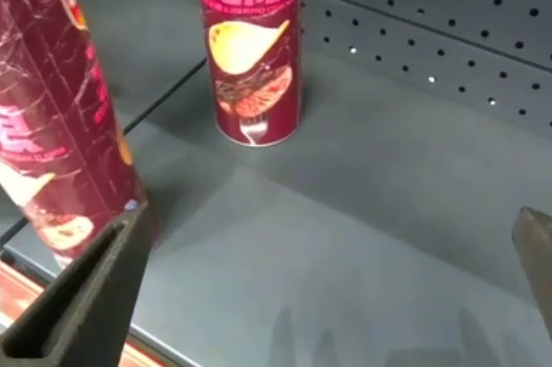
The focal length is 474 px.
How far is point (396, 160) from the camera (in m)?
0.35
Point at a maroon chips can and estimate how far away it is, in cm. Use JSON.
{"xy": [254, 67], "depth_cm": 28.9}
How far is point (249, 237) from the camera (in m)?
0.30
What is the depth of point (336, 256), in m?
0.30
